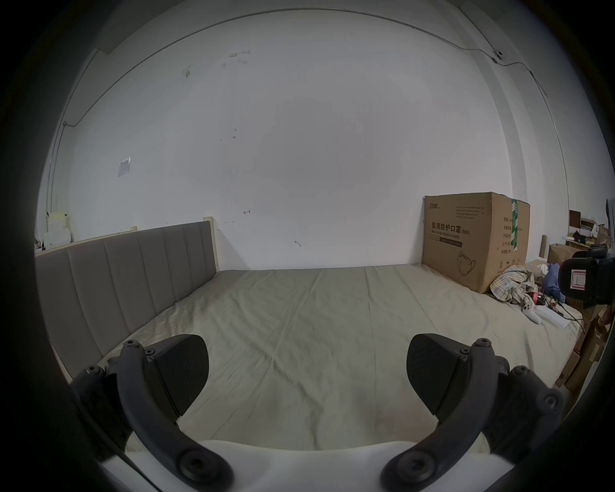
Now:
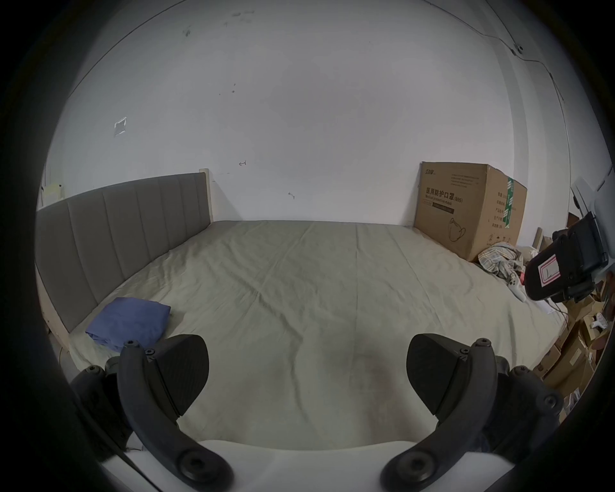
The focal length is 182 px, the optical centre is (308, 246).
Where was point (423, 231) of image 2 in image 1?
[432, 267]
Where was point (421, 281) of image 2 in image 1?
[437, 327]
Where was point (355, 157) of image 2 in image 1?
[359, 200]
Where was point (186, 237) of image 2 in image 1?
[192, 289]
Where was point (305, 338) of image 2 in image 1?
[325, 406]
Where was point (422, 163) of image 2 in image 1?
[425, 198]
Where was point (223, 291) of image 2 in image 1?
[234, 356]
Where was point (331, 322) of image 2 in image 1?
[351, 387]
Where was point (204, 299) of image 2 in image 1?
[215, 365]
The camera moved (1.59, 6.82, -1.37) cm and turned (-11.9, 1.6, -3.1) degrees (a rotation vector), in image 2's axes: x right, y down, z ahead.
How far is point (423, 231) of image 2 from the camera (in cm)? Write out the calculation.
Same point in image 1: (432, 267)
Lens distortion: too large to triangulate
Estimated depth ≈ 110.0 cm
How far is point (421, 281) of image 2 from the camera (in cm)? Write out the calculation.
Same point in image 1: (437, 327)
Lens distortion: too large to triangulate
Estimated depth ≈ 52.8 cm
